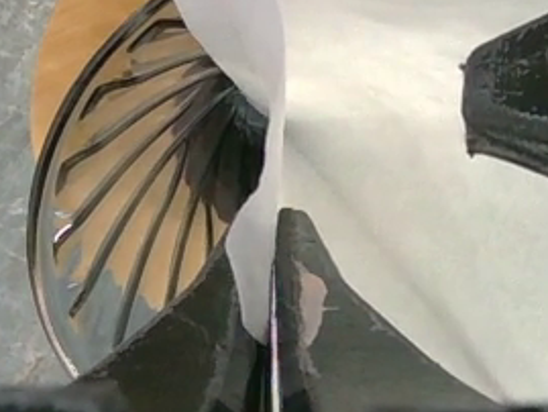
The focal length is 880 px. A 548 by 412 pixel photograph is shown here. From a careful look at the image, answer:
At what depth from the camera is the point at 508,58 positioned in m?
0.095

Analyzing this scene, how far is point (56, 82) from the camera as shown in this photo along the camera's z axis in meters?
0.190

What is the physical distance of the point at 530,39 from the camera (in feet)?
0.310

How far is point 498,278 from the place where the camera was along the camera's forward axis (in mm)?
176

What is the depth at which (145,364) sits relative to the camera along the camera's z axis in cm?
8.4

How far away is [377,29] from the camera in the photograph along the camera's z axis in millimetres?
164

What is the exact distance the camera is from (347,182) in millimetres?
177

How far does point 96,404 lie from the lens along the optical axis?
3.6 cm

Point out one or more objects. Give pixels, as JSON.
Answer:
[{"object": "dripper", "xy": [139, 178]}, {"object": "coffee filter", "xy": [384, 94]}]
